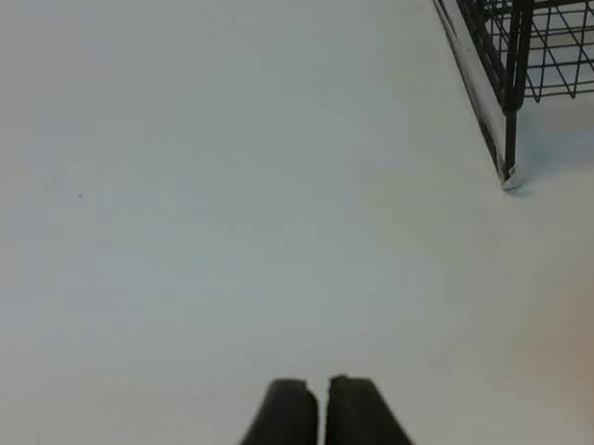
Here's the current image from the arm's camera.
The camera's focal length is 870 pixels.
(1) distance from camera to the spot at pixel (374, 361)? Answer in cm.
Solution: 29.7 cm, roughly.
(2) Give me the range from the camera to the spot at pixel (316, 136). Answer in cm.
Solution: I'd estimate 38.8 cm.
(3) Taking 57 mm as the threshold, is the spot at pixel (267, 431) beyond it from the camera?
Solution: yes
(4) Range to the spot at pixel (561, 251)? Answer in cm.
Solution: Depth: 32.8 cm.
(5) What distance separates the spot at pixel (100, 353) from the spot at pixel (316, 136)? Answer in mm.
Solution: My estimate is 141 mm.
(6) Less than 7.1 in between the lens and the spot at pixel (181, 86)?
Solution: no
